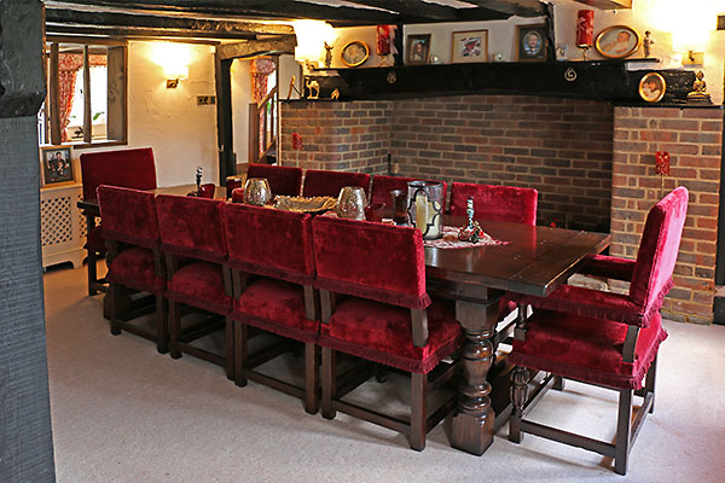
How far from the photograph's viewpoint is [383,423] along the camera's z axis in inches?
117

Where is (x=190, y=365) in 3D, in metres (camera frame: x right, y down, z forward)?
(-0.91, 0.66, 3.71)

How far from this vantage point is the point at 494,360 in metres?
3.53

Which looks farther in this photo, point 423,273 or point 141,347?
point 141,347

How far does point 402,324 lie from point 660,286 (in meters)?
1.04

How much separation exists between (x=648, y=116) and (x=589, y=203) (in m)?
1.35

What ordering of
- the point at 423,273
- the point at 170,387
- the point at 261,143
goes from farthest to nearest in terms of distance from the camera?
1. the point at 261,143
2. the point at 170,387
3. the point at 423,273

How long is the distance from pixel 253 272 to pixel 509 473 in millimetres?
1422

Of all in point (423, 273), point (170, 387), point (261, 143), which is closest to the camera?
point (423, 273)

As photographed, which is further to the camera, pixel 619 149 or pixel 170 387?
pixel 619 149

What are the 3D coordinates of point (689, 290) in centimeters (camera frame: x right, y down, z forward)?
(208, 31, 445)

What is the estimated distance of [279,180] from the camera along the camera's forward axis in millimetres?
5016

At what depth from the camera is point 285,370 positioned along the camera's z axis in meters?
3.66

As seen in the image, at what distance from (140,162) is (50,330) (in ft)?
5.47

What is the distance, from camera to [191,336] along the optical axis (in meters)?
3.95

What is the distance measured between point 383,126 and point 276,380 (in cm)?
354

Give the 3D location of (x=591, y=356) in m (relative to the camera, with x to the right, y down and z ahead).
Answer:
(0.87, 0.44, 2.66)

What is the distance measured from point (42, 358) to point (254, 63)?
406 inches

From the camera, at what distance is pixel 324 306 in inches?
120

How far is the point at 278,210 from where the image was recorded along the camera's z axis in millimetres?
3039

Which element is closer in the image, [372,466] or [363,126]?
[372,466]

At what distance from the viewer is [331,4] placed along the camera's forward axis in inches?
186

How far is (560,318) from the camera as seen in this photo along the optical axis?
2.90 m
